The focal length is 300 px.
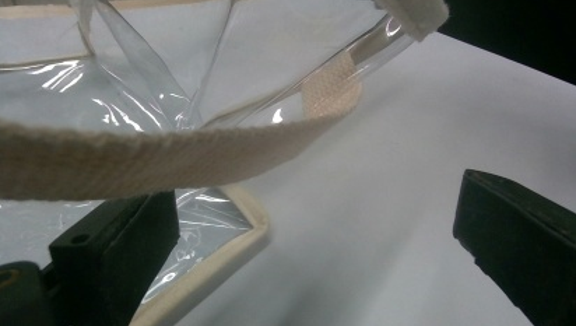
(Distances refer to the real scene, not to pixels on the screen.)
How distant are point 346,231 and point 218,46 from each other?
0.256m

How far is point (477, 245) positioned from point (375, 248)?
4.08 inches

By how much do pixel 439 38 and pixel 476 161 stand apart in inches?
12.62

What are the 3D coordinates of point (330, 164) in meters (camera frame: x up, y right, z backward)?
(-0.001, 0.031, -0.226)

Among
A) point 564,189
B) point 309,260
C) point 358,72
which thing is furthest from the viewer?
point 564,189

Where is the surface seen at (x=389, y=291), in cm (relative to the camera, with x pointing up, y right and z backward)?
(-6.8, 5.4, -16.0)

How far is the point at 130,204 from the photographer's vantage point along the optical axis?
6.7 cm

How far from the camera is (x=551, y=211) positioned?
67 mm

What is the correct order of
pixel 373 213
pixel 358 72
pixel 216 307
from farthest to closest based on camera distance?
pixel 373 213 > pixel 216 307 > pixel 358 72

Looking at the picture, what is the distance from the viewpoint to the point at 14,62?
0.245 m

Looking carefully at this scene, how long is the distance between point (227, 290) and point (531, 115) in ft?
1.306

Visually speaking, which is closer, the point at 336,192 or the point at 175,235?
the point at 175,235

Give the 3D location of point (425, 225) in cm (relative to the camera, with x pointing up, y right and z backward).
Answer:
(-4.1, 9.0, -19.9)

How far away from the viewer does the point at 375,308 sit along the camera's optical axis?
15.2cm

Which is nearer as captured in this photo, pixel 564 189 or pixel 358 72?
pixel 358 72

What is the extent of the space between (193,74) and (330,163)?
0.515 ft

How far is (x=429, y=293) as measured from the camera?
0.164 meters

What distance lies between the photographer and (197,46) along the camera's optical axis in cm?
32.8

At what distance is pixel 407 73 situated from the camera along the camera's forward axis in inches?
14.63

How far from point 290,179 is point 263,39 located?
235 millimetres

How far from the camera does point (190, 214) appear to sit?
6.55 inches

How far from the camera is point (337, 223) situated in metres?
0.187

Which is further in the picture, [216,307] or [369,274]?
[369,274]
